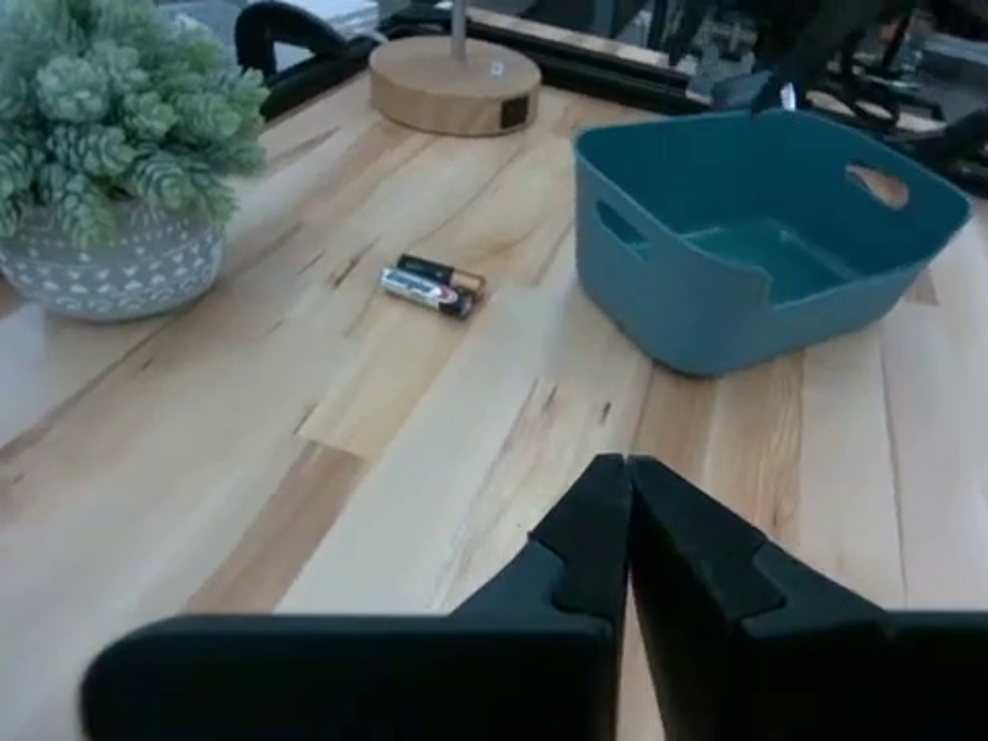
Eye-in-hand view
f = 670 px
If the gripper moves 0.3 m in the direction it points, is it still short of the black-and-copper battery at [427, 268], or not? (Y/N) N
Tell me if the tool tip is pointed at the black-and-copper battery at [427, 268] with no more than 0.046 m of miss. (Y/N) N
